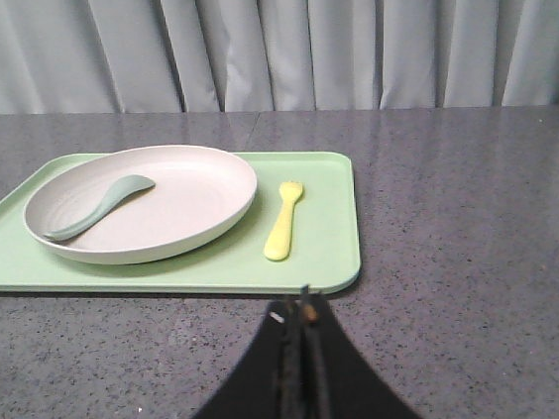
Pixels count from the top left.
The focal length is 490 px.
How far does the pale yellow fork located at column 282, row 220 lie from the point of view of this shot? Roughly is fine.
about 0.48 m
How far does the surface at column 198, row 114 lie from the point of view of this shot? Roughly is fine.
about 0.79 m
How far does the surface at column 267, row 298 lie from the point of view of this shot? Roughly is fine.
about 0.39 m
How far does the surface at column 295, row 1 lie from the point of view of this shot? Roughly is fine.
about 0.71 m
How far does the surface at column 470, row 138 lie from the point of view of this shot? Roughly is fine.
about 0.65 m
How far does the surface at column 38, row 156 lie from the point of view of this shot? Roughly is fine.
about 0.67 m
